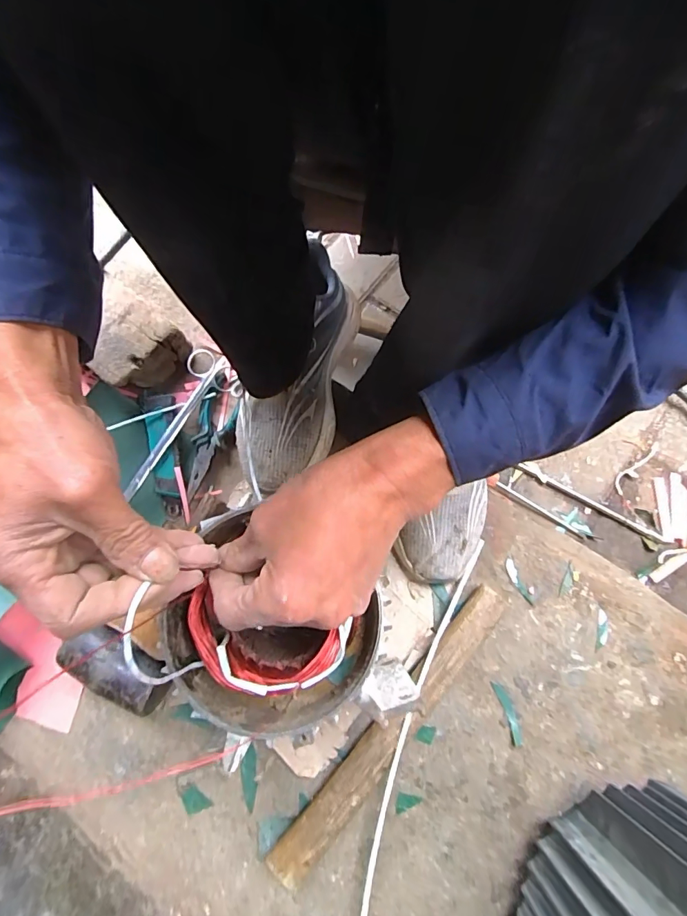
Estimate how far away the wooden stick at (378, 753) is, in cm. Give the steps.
Edge pixels: (498, 594), (276, 878)
Real size ≈ 34.9 cm
Size in the image = sqrt((498 - 276)^2 + (878 - 594)^2) = 360 px
Focal length ≈ 440 px
Distance from the camera = focal length * real size / size in the image = 440 * 34.9 / 360 = 42.7 cm
